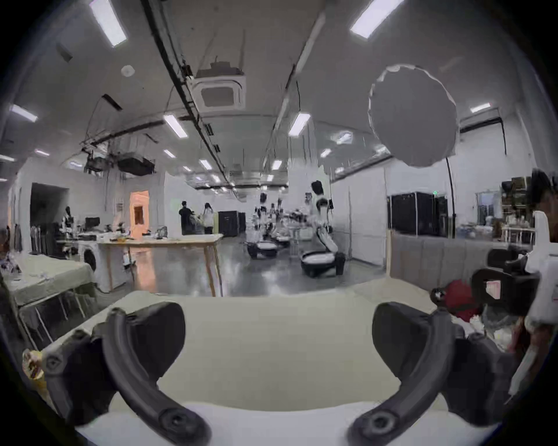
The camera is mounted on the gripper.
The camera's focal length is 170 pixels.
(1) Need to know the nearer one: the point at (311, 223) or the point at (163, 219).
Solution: the point at (311, 223)
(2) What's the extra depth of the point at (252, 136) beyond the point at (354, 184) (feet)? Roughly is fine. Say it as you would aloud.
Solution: thirteen feet
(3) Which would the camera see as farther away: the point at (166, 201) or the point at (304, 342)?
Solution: the point at (166, 201)
